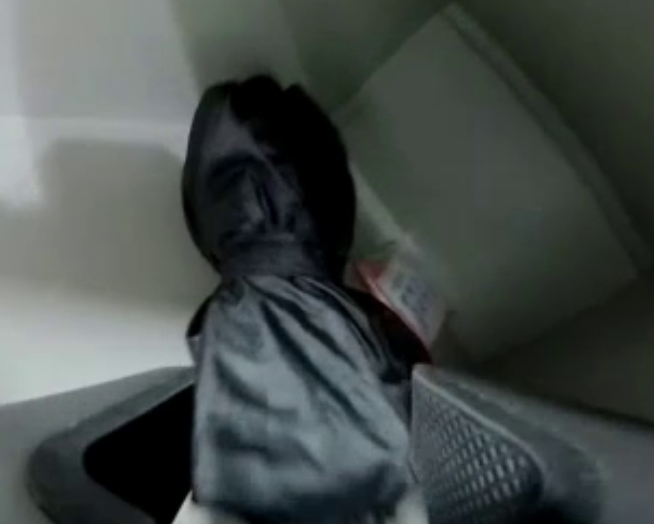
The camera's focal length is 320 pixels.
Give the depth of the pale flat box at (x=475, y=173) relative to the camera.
10.7 in.
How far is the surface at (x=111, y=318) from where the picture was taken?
4.4 in.
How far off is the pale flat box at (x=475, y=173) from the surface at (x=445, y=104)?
2.7 in.
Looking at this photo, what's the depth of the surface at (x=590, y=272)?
10.3 in.
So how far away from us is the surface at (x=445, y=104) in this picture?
10.4 in.
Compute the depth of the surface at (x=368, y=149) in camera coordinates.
11.8 in.
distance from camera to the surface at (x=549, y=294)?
11.0 in.
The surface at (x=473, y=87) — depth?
10.0 in.
